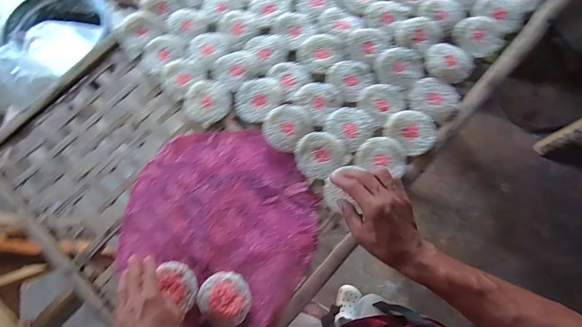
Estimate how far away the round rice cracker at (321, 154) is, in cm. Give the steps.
Endpoints: (300, 172), (341, 140)
Real size ~ 8.6 cm
Size in the image = sqrt((341 - 300)**2 + (172 - 140)**2) = 52 px
Focal length ~ 320 px
Distance = focal length * real size / size in the image = 320 * 8.6 / 52 = 52.9 cm
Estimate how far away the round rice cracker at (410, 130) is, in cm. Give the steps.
Endpoints: (392, 114), (429, 150)
Real size ~ 8.5 cm
Size in the image = sqrt((429 - 392)**2 + (150 - 114)**2) = 52 px
Distance = focal length * real size / size in the image = 320 * 8.5 / 52 = 52.3 cm
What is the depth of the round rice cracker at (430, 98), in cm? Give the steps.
Endpoints: (412, 85), (456, 110)
Real size ~ 8.6 cm
Size in the image = sqrt((456 - 412)**2 + (110 - 85)**2) = 51 px
Distance = focal length * real size / size in the image = 320 * 8.6 / 51 = 54.0 cm
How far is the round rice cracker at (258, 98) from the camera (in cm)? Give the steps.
Endpoints: (275, 81), (238, 117)
Real size ~ 9.1 cm
Size in the image = sqrt((275 - 238)**2 + (117 - 81)**2) = 52 px
Distance = focal length * real size / size in the image = 320 * 9.1 / 52 = 56.0 cm
